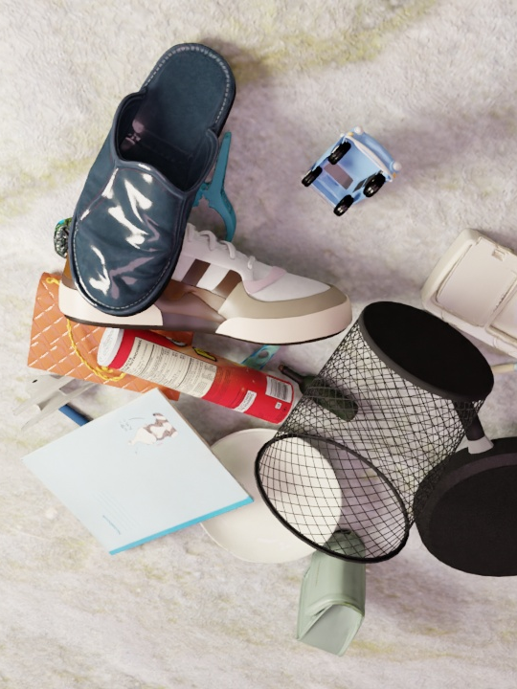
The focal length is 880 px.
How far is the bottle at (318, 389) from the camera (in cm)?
100.0
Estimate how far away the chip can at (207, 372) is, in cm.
93.9
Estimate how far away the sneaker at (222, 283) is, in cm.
87.7
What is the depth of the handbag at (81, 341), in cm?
96.7
